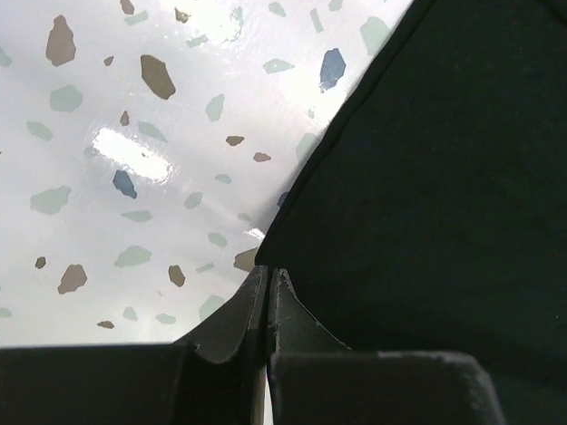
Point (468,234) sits twenty-two centimetres from the camera.
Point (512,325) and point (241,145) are twenty-two centimetres apart.
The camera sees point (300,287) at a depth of twenty-one centimetres.
